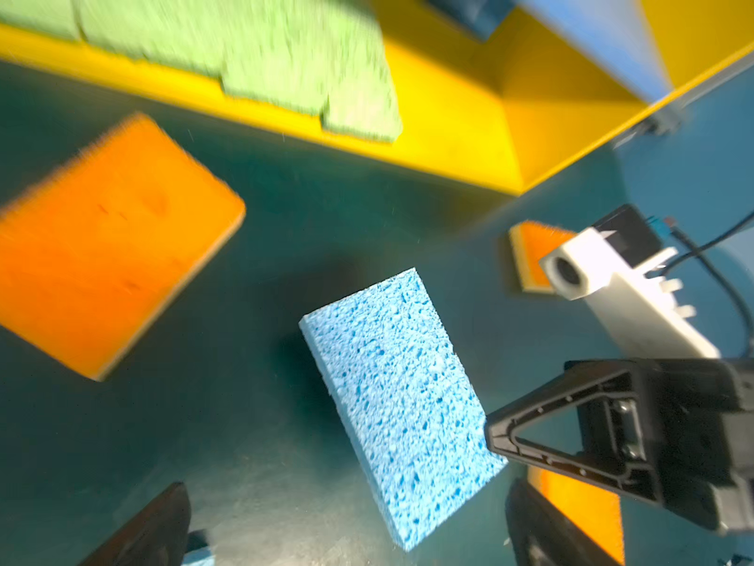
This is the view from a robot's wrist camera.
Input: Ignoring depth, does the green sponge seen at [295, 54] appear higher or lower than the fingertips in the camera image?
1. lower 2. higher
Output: 2
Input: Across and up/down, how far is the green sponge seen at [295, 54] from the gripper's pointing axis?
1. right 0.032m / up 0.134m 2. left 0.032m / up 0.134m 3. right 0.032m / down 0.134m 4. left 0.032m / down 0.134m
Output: 2
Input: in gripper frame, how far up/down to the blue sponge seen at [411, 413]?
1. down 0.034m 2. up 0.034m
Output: 1
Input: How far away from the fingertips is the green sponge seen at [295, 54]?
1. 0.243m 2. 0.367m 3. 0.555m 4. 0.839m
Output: 1
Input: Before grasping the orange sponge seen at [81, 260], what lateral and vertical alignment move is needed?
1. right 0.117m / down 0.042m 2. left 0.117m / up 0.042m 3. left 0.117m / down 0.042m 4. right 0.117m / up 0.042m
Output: 2
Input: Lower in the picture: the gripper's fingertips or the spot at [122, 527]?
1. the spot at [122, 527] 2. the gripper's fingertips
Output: 1
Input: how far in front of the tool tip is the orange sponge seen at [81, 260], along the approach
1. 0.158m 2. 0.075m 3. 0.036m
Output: 2
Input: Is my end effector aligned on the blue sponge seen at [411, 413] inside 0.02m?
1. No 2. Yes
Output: 1
